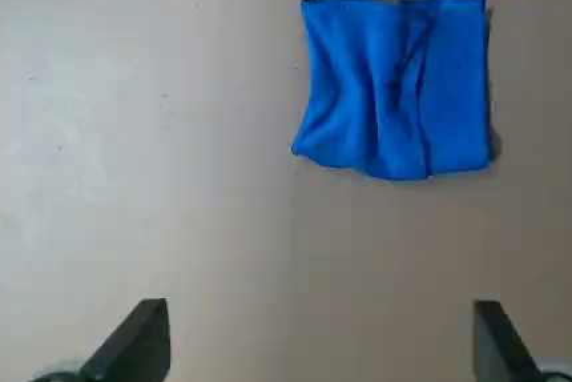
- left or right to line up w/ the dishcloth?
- right
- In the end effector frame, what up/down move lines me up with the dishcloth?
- up by 5.5 cm
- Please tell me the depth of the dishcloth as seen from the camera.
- 41.1 cm
